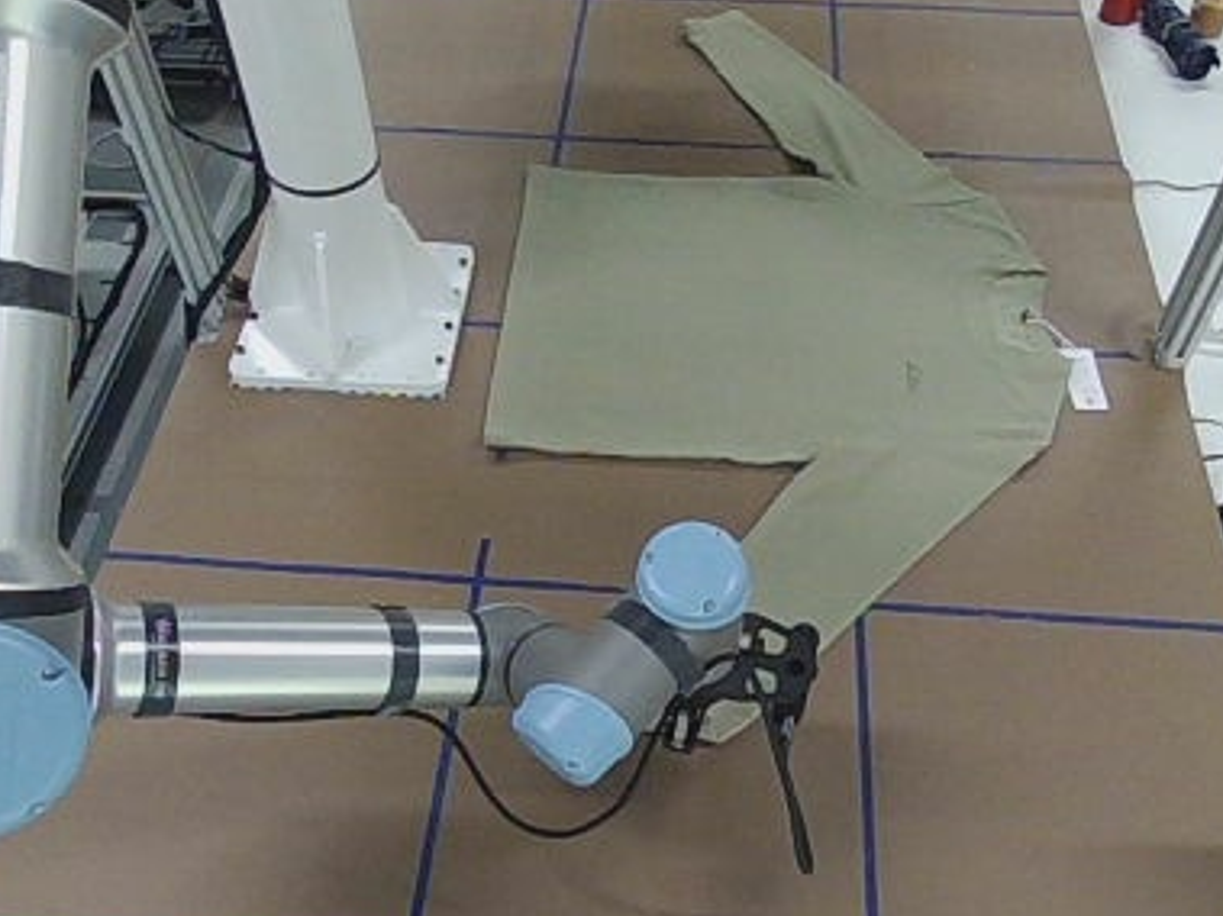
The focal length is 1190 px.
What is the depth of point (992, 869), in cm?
107.1
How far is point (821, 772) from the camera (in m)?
1.126
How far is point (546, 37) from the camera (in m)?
1.873
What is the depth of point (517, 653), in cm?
87.2
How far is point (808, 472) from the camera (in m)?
1.324
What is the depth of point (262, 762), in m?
1.127
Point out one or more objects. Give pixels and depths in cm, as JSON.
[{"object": "white paper price tag", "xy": [1085, 385], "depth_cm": 141.9}, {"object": "dark folded umbrella", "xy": [1163, 17], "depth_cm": 204.1}]
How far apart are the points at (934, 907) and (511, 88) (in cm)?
135.6
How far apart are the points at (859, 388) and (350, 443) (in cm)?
60.0
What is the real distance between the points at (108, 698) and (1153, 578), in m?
1.022
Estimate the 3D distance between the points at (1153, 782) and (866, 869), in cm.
29.4
